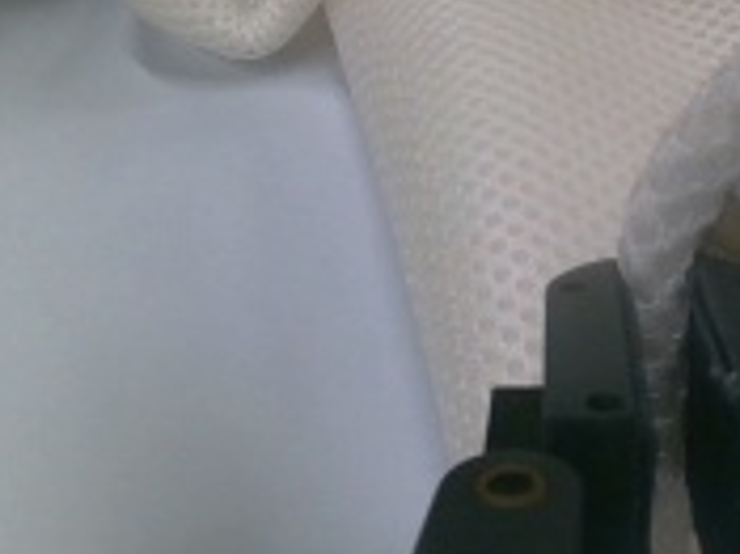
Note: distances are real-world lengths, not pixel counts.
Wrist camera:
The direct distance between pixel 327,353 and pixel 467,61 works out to 2.5 in.
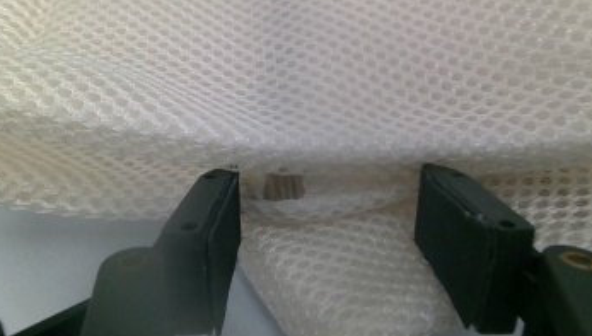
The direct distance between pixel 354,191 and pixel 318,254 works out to 0.8 in.
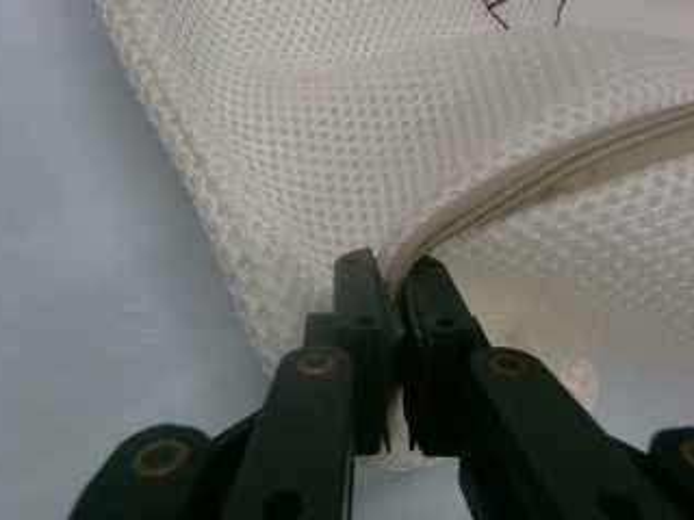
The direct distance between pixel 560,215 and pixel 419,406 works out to 2.1 in.
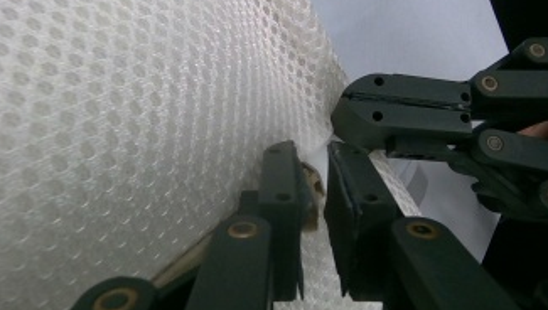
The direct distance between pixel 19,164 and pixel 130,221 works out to 1.0 in.
